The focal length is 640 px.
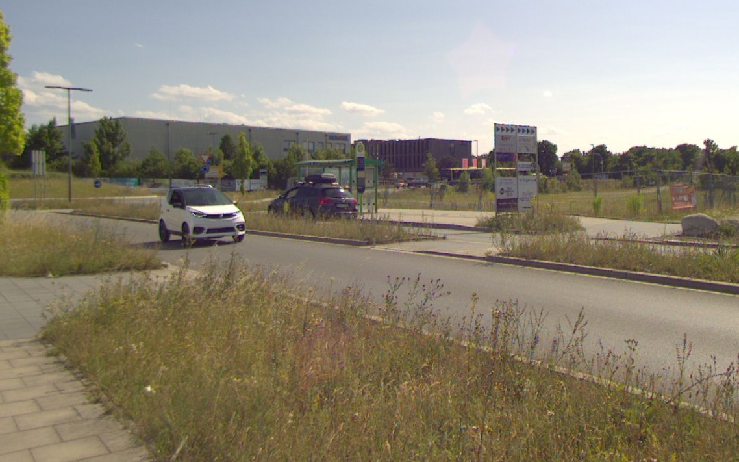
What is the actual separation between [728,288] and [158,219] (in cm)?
1476

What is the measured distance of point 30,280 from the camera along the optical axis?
10.6 metres

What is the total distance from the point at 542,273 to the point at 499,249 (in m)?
2.19

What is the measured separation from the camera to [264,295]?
804 centimetres

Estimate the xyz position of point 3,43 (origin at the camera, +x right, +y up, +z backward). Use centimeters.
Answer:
(-982, 488, -1807)

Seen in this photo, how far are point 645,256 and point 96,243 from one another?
10.1 m

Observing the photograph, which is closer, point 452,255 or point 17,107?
point 452,255

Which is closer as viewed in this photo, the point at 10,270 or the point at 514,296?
the point at 514,296

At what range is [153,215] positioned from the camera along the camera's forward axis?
18814mm

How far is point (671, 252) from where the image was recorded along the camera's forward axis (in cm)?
998

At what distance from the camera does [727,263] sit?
8887 millimetres

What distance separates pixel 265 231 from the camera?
19.0 metres

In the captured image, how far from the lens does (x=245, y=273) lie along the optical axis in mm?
8610

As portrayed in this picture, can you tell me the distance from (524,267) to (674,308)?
3.65m

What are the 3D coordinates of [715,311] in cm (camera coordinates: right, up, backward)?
(388, -87, -688)

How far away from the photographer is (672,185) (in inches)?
992

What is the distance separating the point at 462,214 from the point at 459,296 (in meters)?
16.1

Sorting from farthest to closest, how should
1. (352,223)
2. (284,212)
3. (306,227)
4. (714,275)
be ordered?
(284,212)
(306,227)
(352,223)
(714,275)

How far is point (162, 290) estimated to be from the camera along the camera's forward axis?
24.6 ft

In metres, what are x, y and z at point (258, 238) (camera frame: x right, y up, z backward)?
(-2.82, -0.18, -16.87)

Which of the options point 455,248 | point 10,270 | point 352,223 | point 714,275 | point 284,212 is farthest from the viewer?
point 284,212

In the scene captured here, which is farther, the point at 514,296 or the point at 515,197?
the point at 515,197

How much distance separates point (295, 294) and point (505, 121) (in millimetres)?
15531
